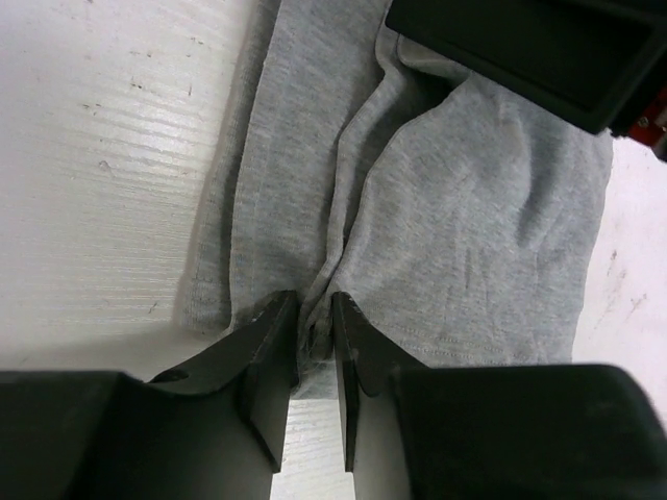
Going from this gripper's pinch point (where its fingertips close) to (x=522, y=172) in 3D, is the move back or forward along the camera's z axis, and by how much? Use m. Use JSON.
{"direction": "forward", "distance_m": 0.041}

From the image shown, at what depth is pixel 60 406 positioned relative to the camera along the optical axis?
1.32 inches

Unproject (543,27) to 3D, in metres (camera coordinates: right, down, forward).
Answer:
(0.058, -0.061, 0.108)

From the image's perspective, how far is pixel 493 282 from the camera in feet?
0.653

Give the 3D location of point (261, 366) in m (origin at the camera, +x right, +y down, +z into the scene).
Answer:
(-0.014, 0.024, 0.088)

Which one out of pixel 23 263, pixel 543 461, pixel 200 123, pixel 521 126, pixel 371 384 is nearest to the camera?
pixel 543 461

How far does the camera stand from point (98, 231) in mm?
118

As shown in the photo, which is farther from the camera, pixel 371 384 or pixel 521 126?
pixel 521 126

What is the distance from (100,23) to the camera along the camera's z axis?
114mm

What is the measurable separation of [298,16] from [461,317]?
0.142 metres

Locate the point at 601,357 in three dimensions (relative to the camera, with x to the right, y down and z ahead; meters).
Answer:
(0.240, 0.089, 0.349)

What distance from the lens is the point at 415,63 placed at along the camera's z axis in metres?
0.157

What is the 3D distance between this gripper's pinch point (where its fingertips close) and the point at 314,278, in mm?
8

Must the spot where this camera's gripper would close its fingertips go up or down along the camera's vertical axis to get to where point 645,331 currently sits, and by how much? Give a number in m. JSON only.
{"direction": "down", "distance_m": 0.061}

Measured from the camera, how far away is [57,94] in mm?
110

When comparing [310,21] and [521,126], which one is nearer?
[310,21]

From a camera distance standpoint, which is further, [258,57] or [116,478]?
[258,57]

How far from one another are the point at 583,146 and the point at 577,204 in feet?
0.103

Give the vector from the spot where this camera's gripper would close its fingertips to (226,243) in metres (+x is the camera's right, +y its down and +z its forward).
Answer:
(-0.029, -0.021, -0.013)

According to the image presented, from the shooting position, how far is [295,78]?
0.472 feet

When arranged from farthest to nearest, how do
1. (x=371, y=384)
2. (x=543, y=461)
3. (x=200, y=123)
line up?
(x=200, y=123)
(x=371, y=384)
(x=543, y=461)

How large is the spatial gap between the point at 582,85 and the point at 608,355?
1.127 feet

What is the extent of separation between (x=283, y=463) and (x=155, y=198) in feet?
0.373

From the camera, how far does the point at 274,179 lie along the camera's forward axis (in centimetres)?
14.1

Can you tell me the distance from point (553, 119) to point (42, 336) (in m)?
0.221

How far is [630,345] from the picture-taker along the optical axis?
39.0 centimetres

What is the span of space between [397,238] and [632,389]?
0.135 metres
